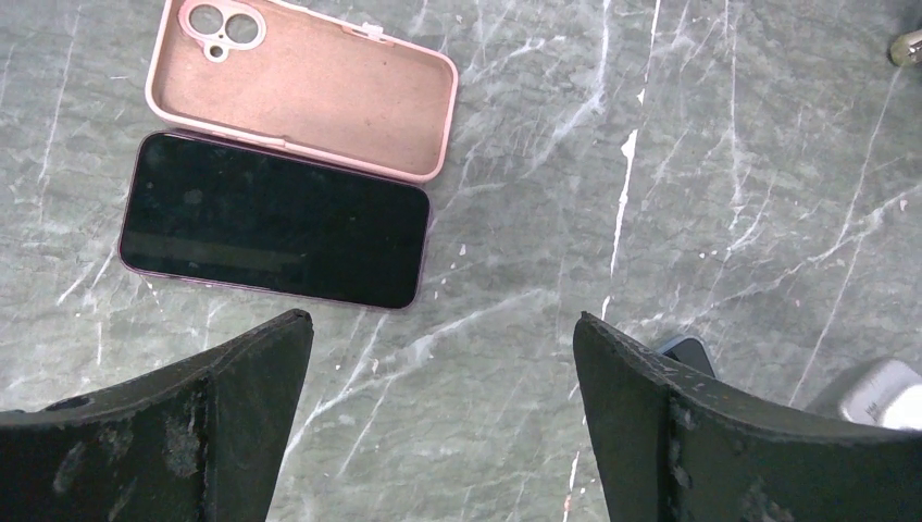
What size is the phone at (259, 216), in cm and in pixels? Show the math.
Real size ≈ 14.7 cm
Edges: (129, 197), (424, 242)
Apparent size = √((424 − 129)² + (242 − 197)²) = 298 px
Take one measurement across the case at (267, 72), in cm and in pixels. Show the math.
Real size ≈ 15.3 cm
Edges: (156, 46), (451, 117)
Apparent size = √((451 − 156)² + (117 − 46)²) = 303 px
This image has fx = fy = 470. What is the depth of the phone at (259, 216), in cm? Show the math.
Depth = focal length × real size ÷ apparent size = 470 × 14.7 ÷ 298 = 23.2 cm
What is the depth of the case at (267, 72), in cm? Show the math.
Depth = focal length × real size ÷ apparent size = 470 × 15.3 ÷ 303 = 23.7 cm
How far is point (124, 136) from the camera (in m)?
0.23
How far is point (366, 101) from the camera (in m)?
0.26
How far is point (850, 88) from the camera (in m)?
0.37
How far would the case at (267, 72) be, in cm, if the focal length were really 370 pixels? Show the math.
Depth = focal length × real size ÷ apparent size = 370 × 15.3 ÷ 303 = 18.7 cm
